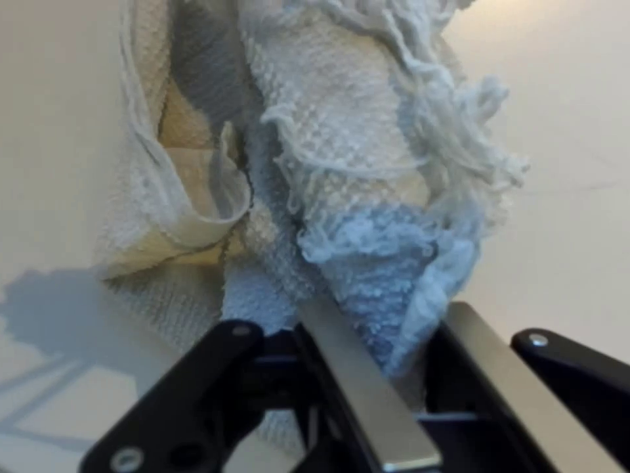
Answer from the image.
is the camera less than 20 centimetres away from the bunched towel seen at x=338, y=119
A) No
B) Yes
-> B
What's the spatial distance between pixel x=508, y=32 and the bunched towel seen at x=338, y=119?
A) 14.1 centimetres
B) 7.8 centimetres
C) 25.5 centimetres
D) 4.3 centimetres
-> A
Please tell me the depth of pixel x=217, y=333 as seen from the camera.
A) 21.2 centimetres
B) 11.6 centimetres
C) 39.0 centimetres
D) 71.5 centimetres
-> B
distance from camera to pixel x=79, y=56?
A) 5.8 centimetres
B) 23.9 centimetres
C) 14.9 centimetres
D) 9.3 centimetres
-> B
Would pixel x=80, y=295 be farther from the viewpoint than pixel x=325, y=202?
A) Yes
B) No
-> A
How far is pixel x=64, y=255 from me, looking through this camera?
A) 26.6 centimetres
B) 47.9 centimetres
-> A
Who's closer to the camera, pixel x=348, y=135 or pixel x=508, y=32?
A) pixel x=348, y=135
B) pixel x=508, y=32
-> A
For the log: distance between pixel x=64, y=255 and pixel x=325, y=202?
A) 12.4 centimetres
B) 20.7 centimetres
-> B
